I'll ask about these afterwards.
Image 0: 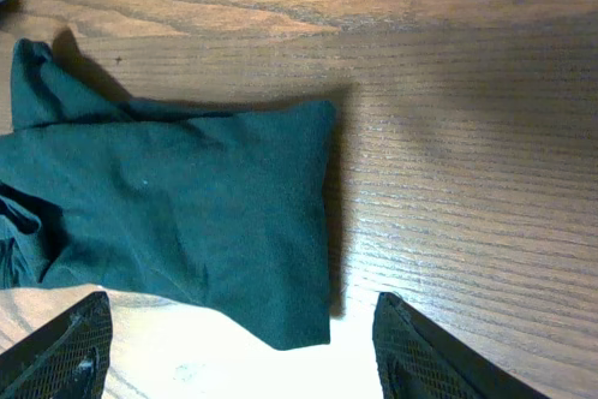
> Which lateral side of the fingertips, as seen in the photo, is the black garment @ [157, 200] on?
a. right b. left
b
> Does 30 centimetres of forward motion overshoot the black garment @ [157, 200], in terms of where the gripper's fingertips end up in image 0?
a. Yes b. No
a
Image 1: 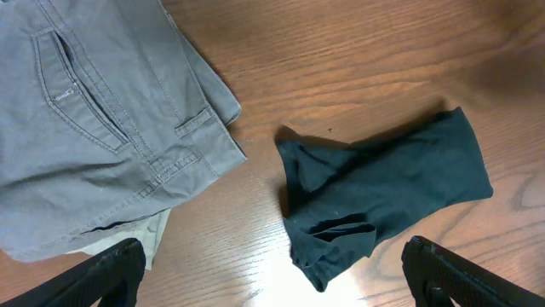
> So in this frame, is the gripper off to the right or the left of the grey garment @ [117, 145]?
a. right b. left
a
